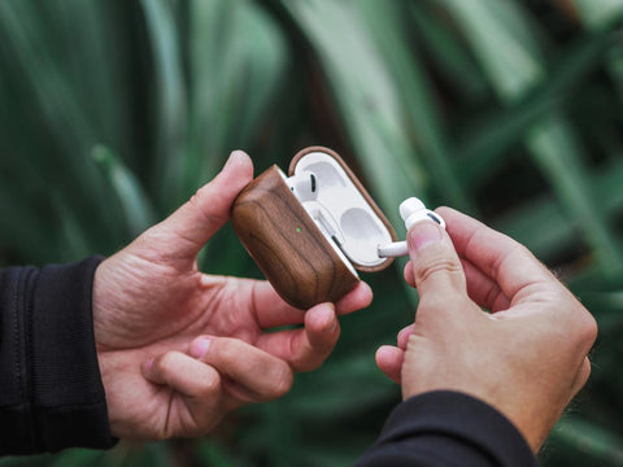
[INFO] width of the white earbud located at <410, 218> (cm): 2
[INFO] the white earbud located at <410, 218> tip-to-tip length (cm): 3
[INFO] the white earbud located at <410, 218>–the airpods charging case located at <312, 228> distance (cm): 4
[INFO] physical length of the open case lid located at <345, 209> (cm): 6
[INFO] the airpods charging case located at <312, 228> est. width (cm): 6
